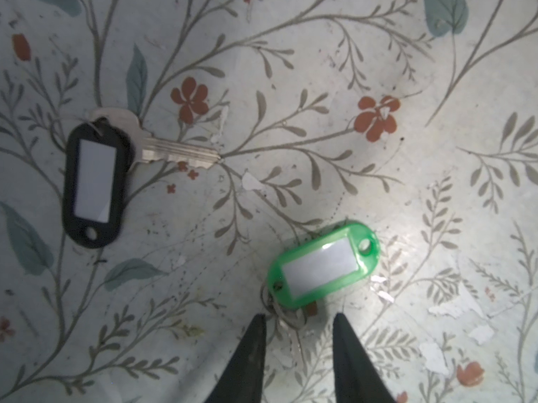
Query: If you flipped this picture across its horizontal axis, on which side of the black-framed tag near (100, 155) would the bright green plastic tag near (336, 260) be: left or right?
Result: Right
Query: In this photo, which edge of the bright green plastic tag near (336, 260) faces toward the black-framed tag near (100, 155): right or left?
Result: Left
